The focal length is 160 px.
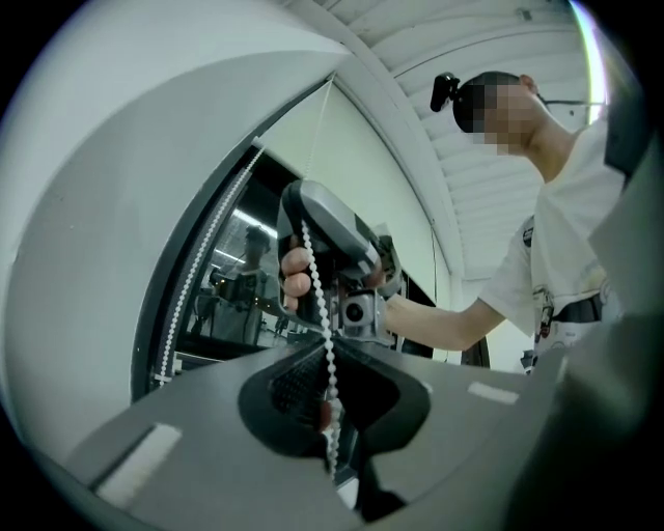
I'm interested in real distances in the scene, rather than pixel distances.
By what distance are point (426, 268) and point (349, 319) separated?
1.323m

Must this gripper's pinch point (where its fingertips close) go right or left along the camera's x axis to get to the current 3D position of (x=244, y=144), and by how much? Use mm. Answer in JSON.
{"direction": "left", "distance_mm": 206}

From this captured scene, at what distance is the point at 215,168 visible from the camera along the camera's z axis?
0.753 feet

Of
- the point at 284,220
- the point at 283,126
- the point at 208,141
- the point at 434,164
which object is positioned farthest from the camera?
the point at 434,164

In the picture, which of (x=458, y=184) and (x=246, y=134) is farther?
(x=458, y=184)

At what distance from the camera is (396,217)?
84.8cm

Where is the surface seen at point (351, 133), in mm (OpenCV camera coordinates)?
(98, -670, 657)

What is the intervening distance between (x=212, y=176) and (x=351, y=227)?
11.61 inches

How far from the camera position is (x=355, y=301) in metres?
0.146

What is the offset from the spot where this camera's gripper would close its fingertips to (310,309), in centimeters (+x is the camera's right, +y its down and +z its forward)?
(-2.6, -1.5, 2.1)

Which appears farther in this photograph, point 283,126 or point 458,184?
point 458,184

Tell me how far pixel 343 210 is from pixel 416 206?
1.504 m

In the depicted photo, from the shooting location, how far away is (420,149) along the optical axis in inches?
40.46

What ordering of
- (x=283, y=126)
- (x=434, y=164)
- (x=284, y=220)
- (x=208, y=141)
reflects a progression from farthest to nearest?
(x=434, y=164)
(x=283, y=126)
(x=208, y=141)
(x=284, y=220)

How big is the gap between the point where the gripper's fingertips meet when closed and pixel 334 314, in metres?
0.045

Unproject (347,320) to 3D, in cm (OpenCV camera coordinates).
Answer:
(1.5, 5.5, 14.6)

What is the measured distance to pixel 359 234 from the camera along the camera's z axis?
0.124 metres

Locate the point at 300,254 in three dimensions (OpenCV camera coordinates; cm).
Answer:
(-2.3, -0.7, 11.4)

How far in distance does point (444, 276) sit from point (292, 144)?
2517mm

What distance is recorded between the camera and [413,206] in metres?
1.210

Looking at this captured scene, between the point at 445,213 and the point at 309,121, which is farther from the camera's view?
the point at 445,213

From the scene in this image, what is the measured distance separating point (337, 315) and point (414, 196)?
1.583m

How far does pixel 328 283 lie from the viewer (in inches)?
6.50

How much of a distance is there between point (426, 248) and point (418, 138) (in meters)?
0.960

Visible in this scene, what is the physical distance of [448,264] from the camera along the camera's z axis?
247.2 cm

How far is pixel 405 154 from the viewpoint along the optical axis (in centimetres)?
105.7
